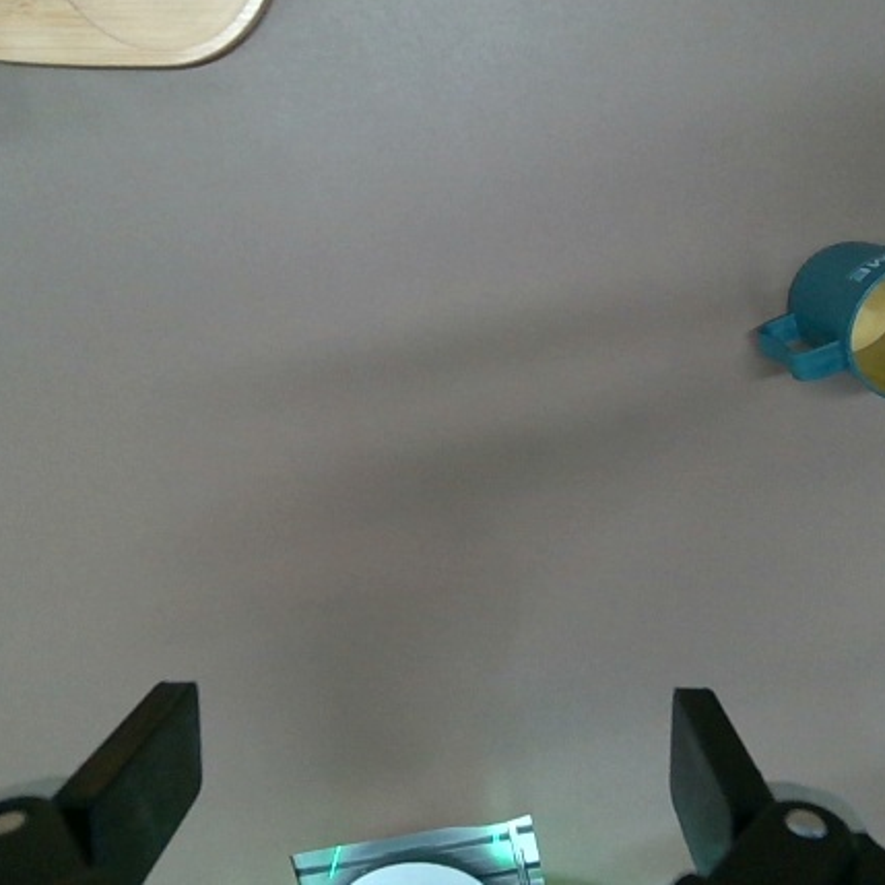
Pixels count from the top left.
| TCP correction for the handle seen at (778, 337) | 185 millimeters right / 71 millimeters up |
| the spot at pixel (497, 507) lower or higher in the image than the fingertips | higher |
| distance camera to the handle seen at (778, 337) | 483 millimeters |
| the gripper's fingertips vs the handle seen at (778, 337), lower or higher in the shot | lower |
